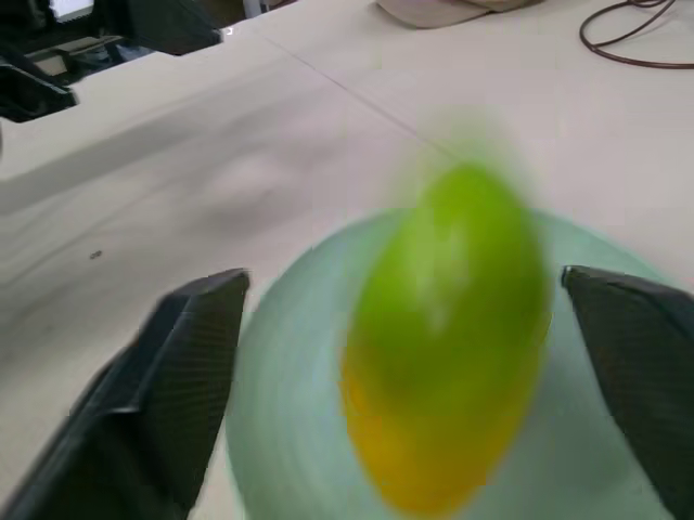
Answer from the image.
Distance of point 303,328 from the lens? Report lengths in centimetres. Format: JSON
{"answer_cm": 22.0}
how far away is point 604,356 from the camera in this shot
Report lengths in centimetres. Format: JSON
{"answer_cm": 8.6}
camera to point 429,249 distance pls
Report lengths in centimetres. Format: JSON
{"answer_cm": 11.2}
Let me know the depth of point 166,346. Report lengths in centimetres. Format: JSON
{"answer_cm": 6.5}
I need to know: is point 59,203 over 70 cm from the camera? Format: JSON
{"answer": false}
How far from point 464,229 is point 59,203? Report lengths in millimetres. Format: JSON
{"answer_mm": 376}
